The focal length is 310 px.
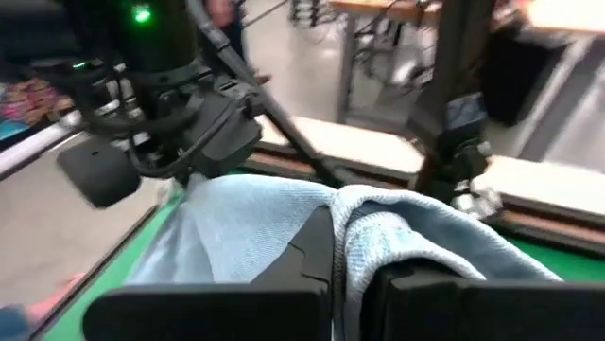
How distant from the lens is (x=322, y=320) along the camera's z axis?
0.122 feet

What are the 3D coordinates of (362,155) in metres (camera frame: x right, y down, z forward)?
(0.103, -0.026, 0.521)

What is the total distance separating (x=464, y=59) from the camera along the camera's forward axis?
28.9cm

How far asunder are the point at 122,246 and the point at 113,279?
4.6 centimetres

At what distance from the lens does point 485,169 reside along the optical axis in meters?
0.358

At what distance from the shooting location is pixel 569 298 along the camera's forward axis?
0.034 metres

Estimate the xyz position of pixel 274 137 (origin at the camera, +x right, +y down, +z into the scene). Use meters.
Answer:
(-0.047, -0.058, 0.534)

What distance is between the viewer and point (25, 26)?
0.578ft

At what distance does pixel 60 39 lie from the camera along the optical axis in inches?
7.31

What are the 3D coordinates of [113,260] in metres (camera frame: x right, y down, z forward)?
(-0.230, 0.109, 0.373)

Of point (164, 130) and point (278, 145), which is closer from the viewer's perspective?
point (164, 130)

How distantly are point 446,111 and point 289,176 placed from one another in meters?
0.252

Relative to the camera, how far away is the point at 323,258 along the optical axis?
0.219 ft

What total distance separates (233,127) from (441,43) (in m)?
0.217

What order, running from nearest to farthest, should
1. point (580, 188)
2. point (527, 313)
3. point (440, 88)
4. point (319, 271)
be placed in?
point (527, 313) < point (319, 271) < point (440, 88) < point (580, 188)

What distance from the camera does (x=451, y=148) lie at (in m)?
0.349

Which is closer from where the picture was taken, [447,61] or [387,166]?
[447,61]

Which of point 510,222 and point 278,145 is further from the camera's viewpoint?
point 278,145

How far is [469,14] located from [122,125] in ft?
0.982

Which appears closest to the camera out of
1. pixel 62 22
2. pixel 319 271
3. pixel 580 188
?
pixel 319 271

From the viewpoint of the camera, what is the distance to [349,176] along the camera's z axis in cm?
46.4

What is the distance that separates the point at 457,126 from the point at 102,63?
12.81 inches

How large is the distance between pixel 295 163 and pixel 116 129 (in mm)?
309
